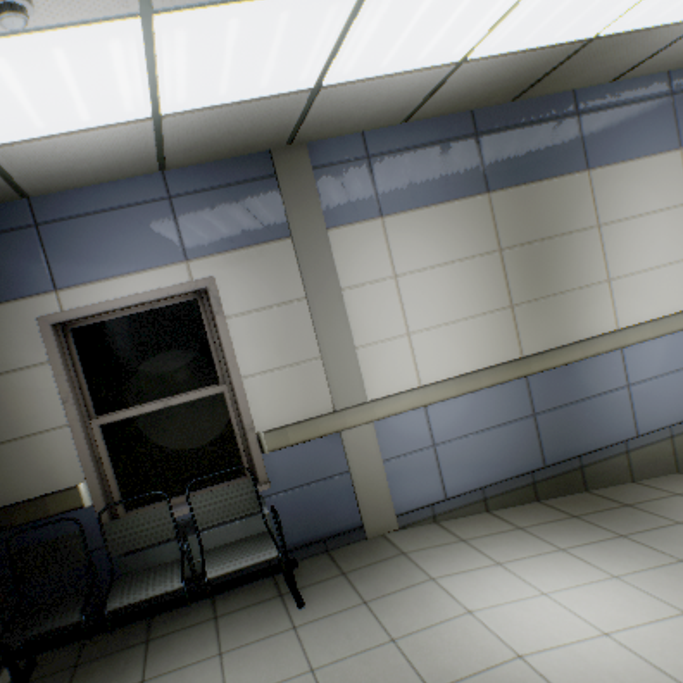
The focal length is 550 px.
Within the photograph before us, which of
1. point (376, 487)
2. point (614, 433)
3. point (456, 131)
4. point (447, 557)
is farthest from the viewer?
point (614, 433)

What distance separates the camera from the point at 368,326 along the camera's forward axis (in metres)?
4.71

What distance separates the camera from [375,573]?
398 centimetres

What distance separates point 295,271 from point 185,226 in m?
0.93

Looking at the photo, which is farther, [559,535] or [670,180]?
[670,180]

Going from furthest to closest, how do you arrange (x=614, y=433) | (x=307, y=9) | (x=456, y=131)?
(x=614, y=433) > (x=456, y=131) > (x=307, y=9)

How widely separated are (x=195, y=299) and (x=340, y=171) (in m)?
1.58

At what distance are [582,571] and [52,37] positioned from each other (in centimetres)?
413

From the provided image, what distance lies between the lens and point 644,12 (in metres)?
3.97

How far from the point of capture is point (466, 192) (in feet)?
16.4

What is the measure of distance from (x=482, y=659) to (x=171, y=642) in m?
2.09

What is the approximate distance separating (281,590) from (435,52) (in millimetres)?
3780

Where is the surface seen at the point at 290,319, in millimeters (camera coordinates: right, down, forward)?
(-433, -158, 4514)

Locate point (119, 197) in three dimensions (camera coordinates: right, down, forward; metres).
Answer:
(-1.70, -1.08, 4.16)

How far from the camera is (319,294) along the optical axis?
4.56 meters

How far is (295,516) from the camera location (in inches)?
176

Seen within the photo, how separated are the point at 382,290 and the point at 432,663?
9.36 feet

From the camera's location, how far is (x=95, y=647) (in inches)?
145

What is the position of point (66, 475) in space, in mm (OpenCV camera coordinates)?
(-2118, 1031, 3976)

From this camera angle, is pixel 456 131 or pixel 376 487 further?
pixel 456 131

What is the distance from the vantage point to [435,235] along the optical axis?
4.90m

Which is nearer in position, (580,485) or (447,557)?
(447,557)

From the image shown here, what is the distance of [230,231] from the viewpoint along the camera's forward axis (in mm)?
4396
